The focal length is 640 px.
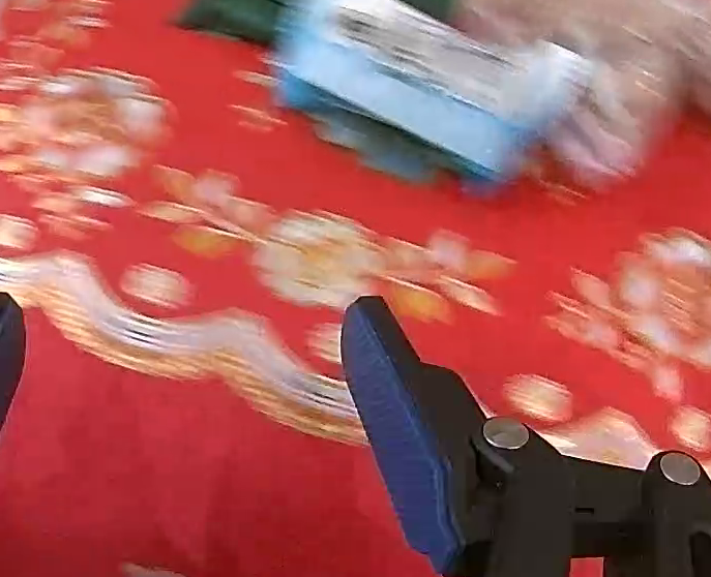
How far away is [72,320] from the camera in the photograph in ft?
0.512

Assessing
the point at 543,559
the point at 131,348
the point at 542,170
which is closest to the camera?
the point at 543,559

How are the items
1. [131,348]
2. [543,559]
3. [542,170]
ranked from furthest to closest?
[542,170], [131,348], [543,559]

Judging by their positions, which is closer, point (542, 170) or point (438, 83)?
point (438, 83)

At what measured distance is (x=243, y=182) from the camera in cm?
17.9

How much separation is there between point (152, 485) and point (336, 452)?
4.3cm

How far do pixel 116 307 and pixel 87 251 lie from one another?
2.0 cm

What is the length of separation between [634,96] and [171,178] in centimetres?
13.6

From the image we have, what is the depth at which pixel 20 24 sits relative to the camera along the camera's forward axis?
20.4 cm

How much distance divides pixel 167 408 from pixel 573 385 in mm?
102

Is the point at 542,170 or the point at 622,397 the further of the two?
the point at 542,170

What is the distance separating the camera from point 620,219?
0.181m

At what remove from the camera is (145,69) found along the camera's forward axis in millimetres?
196

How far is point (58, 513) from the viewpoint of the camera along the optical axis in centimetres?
13.4

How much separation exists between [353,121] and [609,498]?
139mm

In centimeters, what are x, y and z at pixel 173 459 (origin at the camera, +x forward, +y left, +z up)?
(14.4, 4.1, -4.2)

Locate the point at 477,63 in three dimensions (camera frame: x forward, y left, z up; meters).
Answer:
(0.161, -0.035, 0.058)

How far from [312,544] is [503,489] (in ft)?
0.239

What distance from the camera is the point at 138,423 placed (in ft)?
0.481

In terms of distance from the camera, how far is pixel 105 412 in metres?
0.147

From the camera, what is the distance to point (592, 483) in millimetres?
86

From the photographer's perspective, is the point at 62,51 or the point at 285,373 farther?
the point at 62,51

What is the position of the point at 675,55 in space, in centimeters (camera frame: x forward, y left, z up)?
(16.7, -10.1, 6.2)
